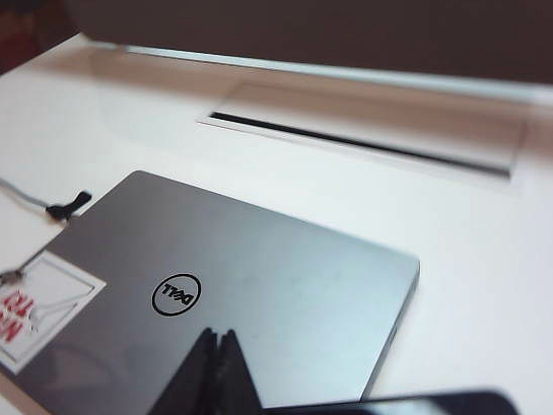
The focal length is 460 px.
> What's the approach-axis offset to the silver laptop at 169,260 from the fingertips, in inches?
9.4 in
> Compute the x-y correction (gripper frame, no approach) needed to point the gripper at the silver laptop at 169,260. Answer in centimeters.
left: 7.9 cm / down: 19.6 cm
